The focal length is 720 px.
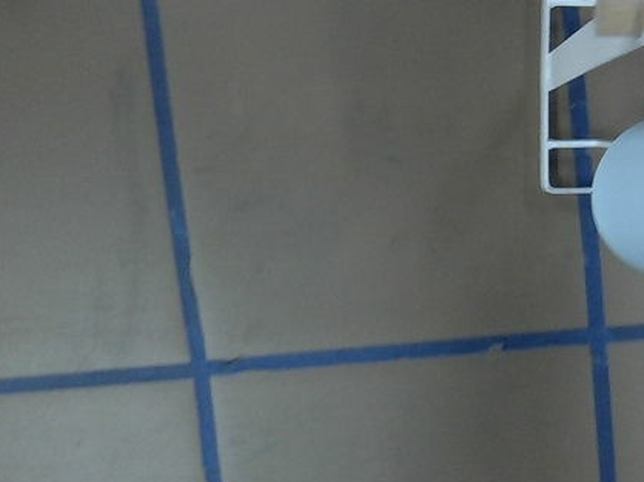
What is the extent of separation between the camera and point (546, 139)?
1.276 ft

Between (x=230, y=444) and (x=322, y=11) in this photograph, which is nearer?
(x=322, y=11)

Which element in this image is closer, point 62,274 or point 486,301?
point 486,301

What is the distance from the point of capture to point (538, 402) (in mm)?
414

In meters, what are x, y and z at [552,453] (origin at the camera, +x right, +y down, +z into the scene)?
(0.137, 0.127, 0.417)

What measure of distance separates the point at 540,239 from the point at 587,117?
7.4 cm

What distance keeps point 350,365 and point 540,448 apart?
124 mm

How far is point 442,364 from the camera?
0.420m

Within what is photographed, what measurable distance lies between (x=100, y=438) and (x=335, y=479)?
14.5 centimetres

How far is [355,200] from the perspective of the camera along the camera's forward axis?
1.367 ft

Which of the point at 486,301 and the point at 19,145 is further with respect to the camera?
the point at 19,145

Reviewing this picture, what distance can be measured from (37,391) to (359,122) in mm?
255

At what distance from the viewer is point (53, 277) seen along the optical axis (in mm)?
445

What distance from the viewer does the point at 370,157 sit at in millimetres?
413

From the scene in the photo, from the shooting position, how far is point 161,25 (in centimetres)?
42.1

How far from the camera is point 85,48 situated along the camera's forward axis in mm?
428

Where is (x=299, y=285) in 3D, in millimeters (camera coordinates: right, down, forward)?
(-13, 26, 426)

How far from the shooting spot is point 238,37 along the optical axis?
41.6 centimetres

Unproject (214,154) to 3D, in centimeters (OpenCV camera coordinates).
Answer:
(-6.2, -5.0, 42.4)

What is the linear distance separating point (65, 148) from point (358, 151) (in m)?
0.171

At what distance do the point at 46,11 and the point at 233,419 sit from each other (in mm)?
261
